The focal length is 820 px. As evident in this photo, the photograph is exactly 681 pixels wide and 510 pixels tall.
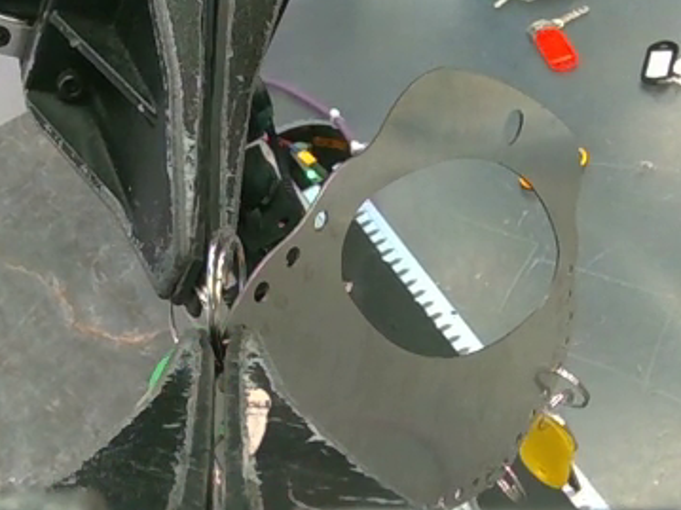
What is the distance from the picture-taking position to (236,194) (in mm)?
163

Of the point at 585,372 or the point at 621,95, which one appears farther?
the point at 621,95

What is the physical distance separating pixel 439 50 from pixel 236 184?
1.938 ft

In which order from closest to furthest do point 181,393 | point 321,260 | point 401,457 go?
point 181,393, point 321,260, point 401,457

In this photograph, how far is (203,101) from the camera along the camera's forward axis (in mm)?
161

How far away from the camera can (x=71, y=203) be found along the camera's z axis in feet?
2.338

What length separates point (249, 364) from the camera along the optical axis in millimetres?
127

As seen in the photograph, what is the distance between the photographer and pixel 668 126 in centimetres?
61.8

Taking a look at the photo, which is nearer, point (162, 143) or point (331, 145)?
point (162, 143)

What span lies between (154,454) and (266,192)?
22.01 inches

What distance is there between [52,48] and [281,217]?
0.438m

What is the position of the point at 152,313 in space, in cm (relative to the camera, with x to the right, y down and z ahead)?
(-14.5, 4.5, 61.8)

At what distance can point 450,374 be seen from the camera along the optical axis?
7.38 inches

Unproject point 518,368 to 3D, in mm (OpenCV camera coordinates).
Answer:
(43, 28, 209)

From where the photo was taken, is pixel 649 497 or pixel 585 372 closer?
pixel 649 497

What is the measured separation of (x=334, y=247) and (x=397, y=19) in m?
0.634

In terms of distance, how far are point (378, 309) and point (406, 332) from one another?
0.027 m

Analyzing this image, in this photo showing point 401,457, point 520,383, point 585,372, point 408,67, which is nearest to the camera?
point 401,457

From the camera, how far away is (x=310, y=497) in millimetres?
79

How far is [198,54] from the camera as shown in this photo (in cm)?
16.1

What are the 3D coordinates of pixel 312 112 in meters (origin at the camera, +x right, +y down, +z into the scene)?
(-0.027, -0.123, 0.710)

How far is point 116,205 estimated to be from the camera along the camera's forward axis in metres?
0.176

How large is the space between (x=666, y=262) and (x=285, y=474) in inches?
20.25
